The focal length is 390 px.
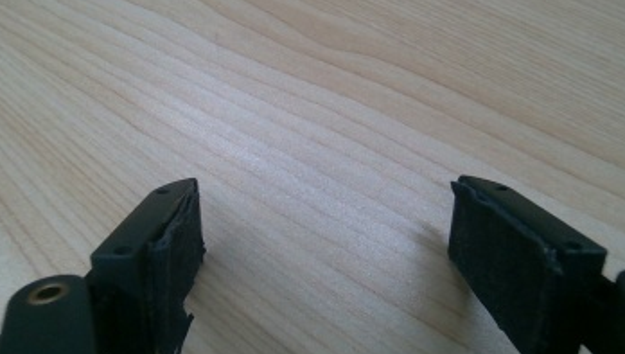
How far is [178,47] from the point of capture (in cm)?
14.3

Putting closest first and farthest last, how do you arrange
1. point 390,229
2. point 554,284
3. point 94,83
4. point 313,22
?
point 554,284 → point 390,229 → point 94,83 → point 313,22

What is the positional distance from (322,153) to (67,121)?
0.277 ft

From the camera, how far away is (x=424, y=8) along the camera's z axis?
159mm

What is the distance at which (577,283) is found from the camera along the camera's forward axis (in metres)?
0.061

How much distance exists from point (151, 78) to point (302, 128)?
0.188 ft

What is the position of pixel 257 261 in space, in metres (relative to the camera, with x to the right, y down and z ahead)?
(-0.015, 0.023, 0.104)

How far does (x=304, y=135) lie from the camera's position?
126mm

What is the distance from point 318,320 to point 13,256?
0.084m

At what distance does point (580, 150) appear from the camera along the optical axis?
12.7cm

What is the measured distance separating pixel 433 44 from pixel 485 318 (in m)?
0.099

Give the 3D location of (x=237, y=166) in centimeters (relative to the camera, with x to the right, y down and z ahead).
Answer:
(-2.3, -0.3, 11.9)

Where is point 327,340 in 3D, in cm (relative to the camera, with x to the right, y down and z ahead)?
(0.4, 4.0, 9.6)

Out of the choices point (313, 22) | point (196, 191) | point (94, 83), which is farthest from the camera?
point (313, 22)

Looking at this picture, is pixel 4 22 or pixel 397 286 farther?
pixel 4 22

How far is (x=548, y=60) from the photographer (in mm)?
147

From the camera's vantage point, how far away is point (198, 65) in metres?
0.139

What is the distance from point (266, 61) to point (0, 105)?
0.301ft

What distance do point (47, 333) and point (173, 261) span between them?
2.2 cm

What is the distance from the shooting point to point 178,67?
13.8cm

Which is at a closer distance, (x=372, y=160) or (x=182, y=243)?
(x=182, y=243)

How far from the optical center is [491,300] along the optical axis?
3.05 inches

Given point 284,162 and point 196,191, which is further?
point 284,162
